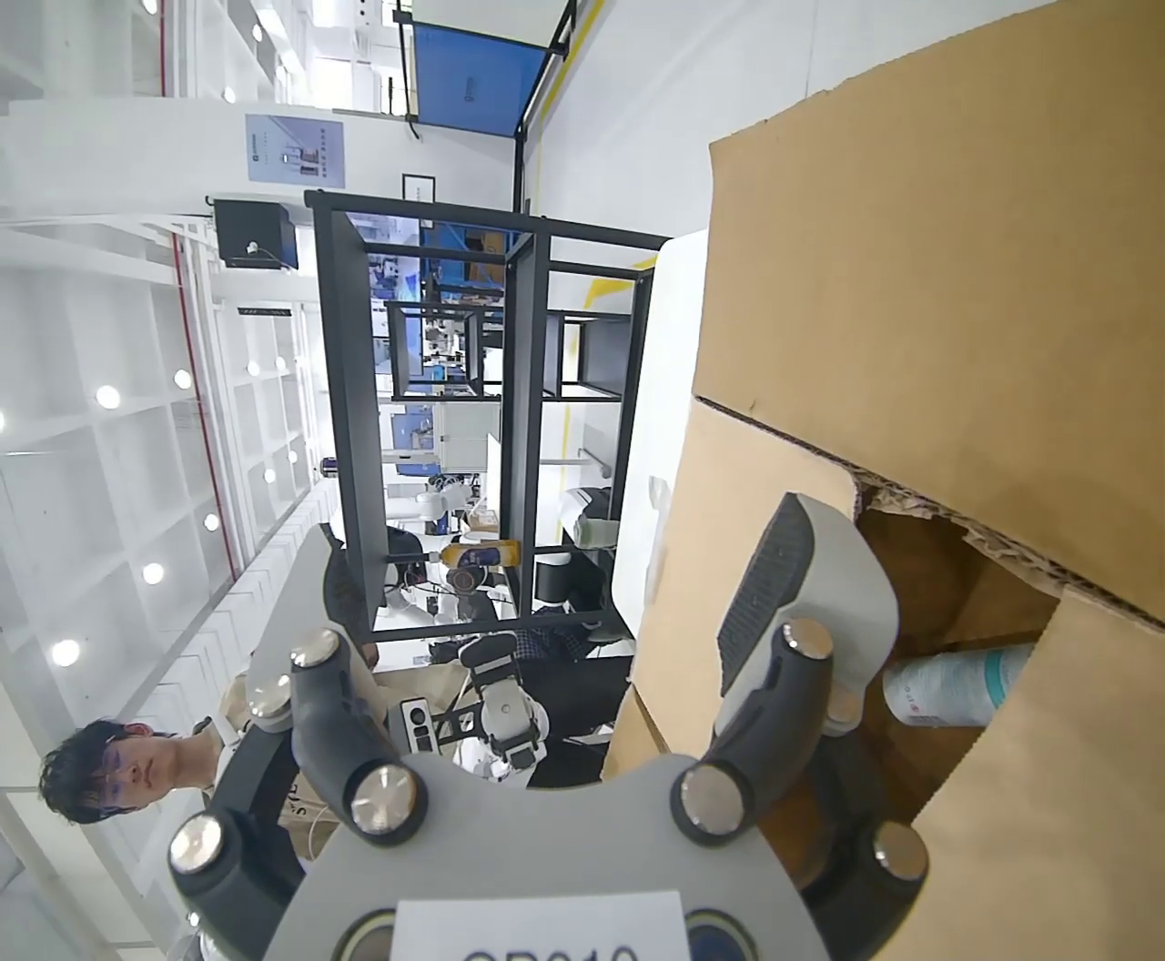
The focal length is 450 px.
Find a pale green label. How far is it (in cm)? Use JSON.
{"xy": [956, 683], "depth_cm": 22.9}
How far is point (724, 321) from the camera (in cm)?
21.7
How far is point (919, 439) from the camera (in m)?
0.131
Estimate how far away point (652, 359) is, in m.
0.666
